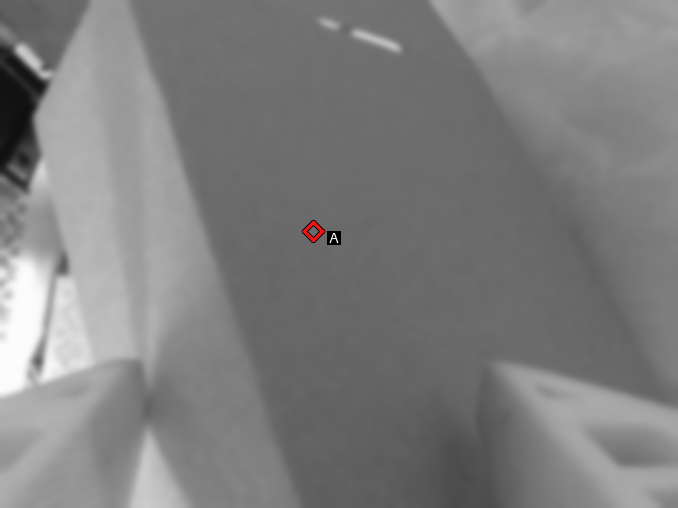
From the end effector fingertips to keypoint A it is 1 inch.
